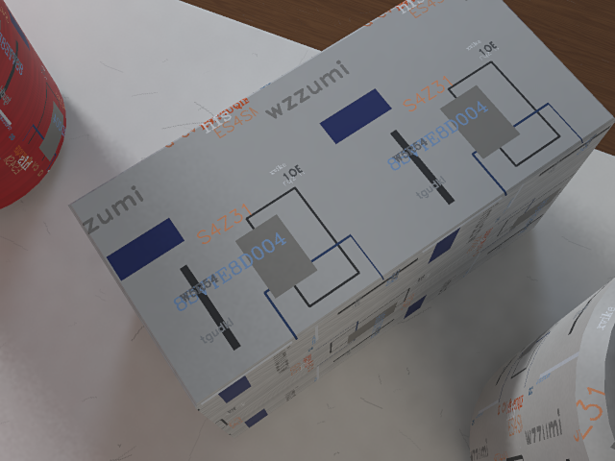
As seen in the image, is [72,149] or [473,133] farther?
[72,149]

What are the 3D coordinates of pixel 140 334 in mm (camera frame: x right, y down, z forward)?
(-55, 34, 246)

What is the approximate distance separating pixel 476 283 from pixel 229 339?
0.367ft

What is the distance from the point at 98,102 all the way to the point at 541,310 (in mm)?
174

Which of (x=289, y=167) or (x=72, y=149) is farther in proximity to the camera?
(x=72, y=149)

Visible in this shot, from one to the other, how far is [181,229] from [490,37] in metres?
0.093

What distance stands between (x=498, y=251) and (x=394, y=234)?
0.087 m

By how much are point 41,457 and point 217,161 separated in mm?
118

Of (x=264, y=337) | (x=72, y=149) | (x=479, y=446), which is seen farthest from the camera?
(x=72, y=149)

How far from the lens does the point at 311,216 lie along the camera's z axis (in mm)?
176

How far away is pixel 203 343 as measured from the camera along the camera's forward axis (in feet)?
0.545

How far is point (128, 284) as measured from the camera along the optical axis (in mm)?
171

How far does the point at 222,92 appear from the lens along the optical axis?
0.909ft

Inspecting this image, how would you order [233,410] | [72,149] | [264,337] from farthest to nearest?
[72,149] > [233,410] > [264,337]

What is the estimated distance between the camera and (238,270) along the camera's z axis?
0.564ft

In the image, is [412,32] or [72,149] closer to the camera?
[412,32]

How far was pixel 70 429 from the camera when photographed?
236mm

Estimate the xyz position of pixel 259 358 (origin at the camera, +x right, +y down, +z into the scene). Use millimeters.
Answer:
(-10, 28, 165)

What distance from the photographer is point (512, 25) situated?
194 millimetres

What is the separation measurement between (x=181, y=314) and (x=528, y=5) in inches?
44.42

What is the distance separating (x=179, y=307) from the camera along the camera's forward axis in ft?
0.555

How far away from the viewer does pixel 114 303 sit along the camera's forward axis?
25.0 cm

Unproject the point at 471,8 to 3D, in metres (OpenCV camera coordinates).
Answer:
(0.043, -0.058, 0.196)
